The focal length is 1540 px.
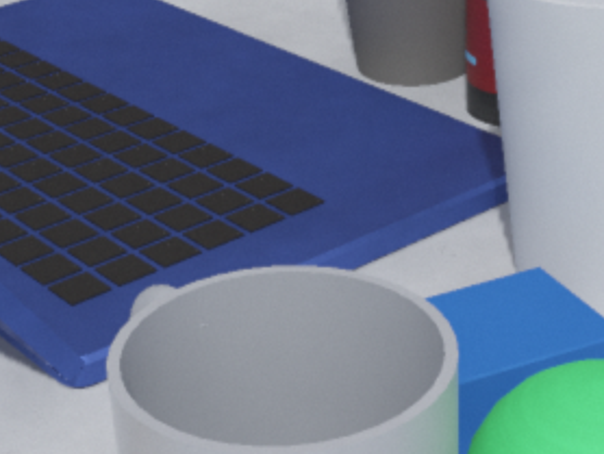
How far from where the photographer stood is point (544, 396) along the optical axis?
362 mm

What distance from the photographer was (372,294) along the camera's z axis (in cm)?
38.7

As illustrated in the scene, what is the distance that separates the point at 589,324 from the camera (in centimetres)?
46.0

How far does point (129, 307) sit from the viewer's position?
513mm

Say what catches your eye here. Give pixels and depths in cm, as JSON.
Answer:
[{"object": "laptop", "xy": [66, 144], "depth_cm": 63.2}]

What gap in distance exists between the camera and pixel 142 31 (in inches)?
29.53

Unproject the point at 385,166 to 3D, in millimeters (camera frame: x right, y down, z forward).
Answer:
(33, -24, 602)

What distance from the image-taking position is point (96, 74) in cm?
70.2

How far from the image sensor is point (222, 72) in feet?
2.29

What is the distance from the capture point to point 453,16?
2.255 feet
